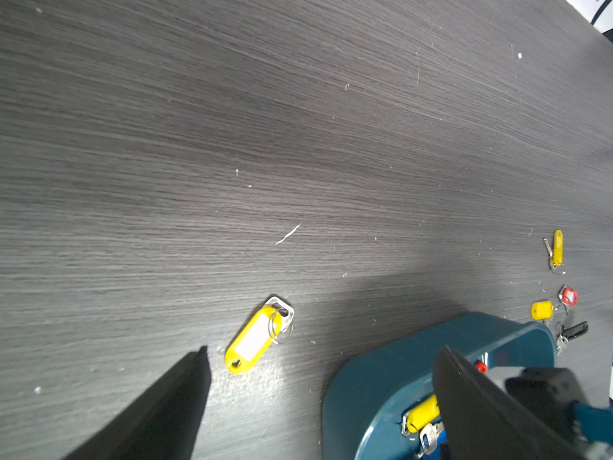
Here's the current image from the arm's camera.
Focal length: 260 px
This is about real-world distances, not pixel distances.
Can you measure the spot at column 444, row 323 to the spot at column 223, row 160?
26.0 centimetres or so.
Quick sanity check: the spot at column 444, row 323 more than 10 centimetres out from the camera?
Yes
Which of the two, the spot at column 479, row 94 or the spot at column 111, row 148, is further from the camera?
That would be the spot at column 479, row 94.
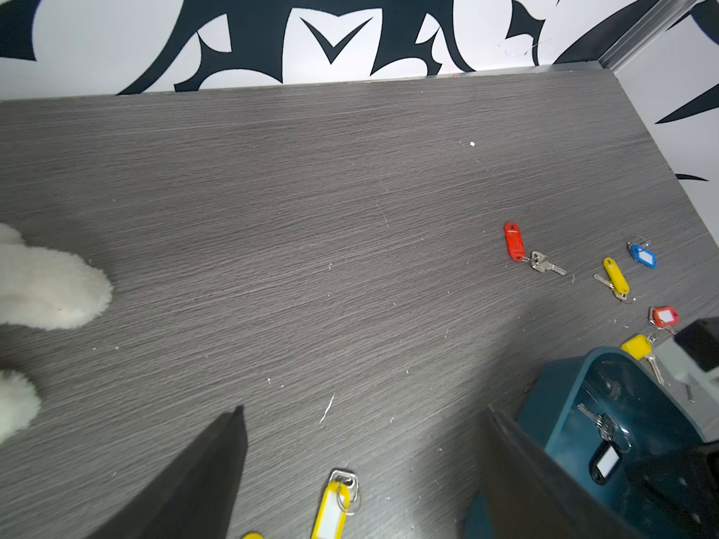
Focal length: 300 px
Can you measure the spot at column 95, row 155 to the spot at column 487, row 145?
47.0 centimetres or so.
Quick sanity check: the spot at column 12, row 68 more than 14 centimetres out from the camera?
Yes
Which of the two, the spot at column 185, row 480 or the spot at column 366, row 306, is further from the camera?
That would be the spot at column 366, row 306.
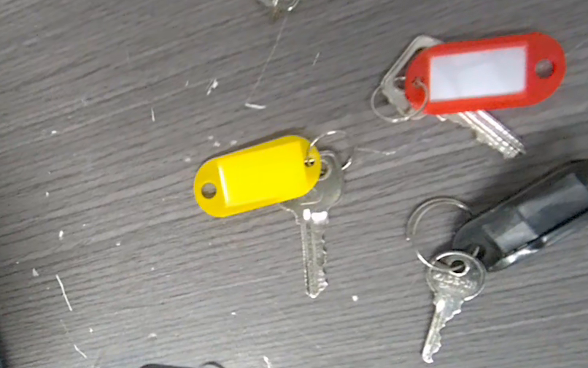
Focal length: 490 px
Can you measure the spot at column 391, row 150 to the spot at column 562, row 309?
8.2 centimetres or so.
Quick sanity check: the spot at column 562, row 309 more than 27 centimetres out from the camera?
No
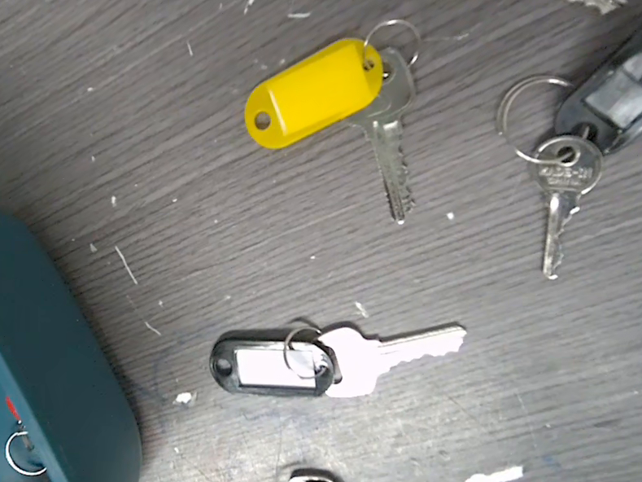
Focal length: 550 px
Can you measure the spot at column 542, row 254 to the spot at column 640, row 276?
2.8 centimetres or so.
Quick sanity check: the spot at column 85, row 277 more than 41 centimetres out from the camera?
No
